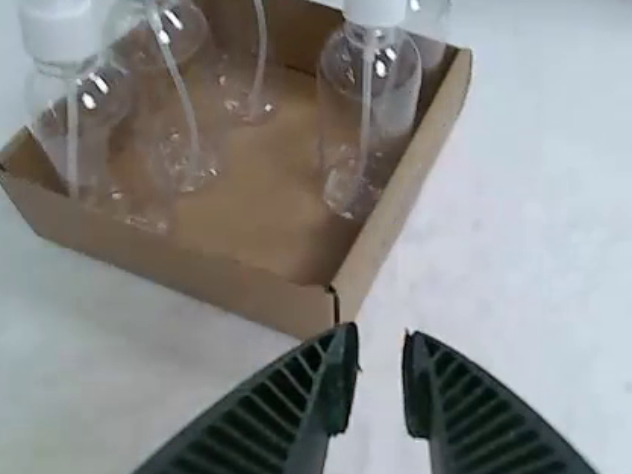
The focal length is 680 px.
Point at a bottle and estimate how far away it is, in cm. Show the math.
Position in the image: (369, 73)
Edge pixels: (320, 55), (419, 55)
Size in pixels = 419 − 320 = 99 px
True size ≈ 3.9 cm
Distance = focal length × true size / size in pixels = 680 × 3.9 / 99 = 26.8 cm
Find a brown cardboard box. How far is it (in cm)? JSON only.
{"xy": [256, 247], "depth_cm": 32.2}
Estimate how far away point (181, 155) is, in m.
0.306
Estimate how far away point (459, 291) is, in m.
0.323
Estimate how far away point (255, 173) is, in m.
0.348
